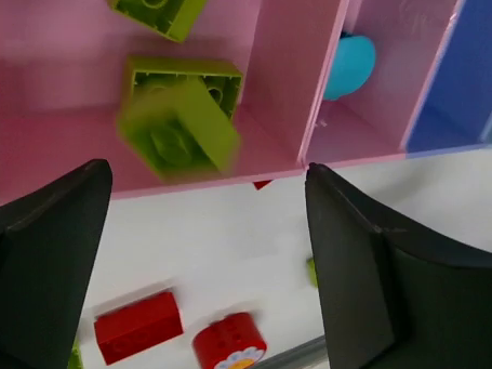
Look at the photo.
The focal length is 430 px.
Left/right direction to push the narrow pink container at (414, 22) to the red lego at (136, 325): left.
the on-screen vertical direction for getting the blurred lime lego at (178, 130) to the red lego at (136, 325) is down
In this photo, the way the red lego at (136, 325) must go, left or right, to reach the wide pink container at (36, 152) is left.
